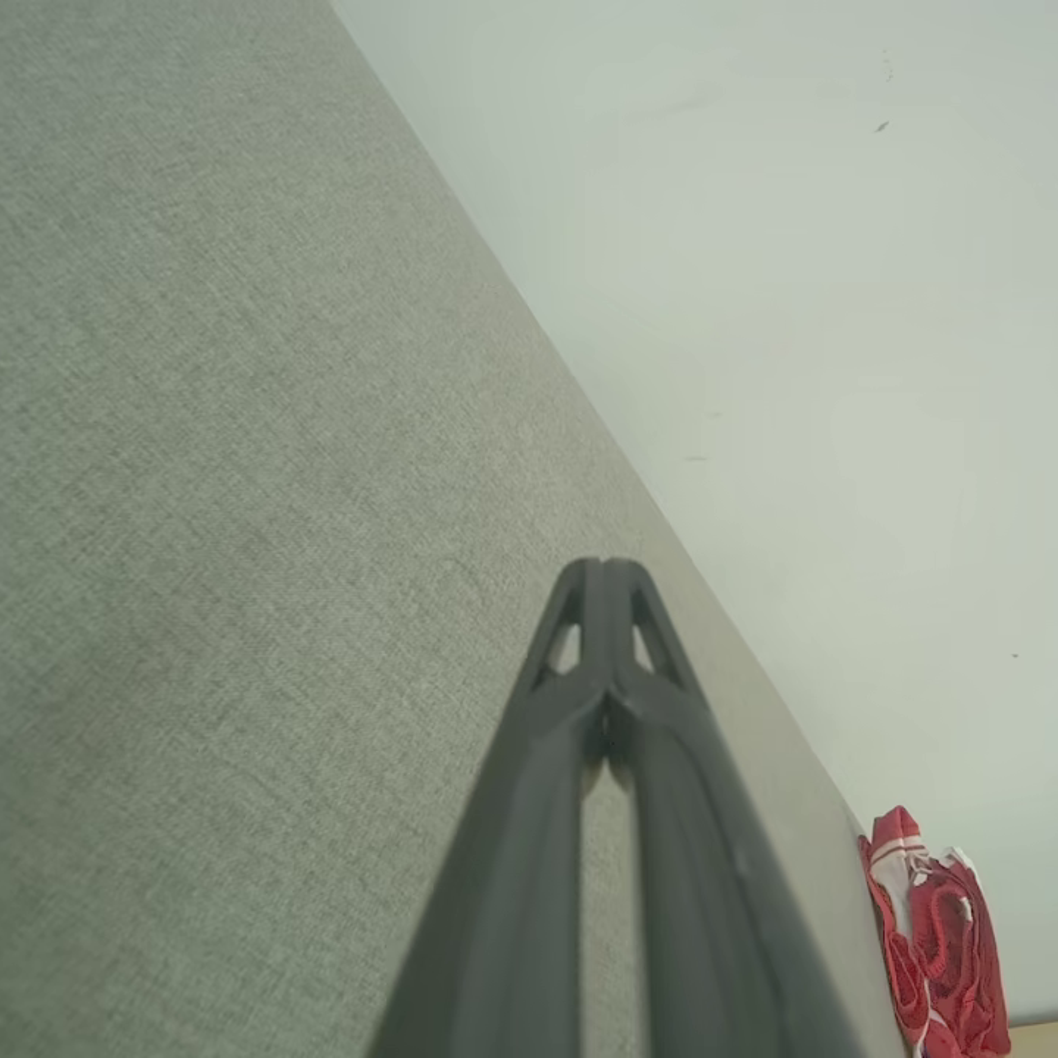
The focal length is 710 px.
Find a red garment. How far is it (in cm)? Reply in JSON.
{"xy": [923, 886], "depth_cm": 60.9}
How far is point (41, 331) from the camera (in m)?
0.16
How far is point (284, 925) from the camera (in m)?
0.16
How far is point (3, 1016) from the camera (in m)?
0.12
